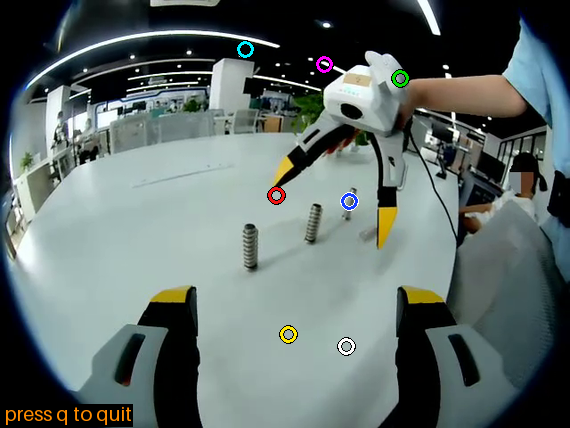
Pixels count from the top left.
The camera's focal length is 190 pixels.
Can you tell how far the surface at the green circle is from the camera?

4.7 in

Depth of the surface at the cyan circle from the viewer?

151.3 in

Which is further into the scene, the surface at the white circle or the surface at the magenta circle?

the surface at the magenta circle

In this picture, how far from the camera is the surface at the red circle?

15.1 in

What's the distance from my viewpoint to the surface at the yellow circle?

5.6 in

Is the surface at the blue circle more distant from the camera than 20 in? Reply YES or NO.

NO

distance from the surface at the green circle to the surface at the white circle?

9.7 in

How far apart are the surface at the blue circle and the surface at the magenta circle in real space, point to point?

240.5 in

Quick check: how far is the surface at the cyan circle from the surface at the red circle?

230.0 in

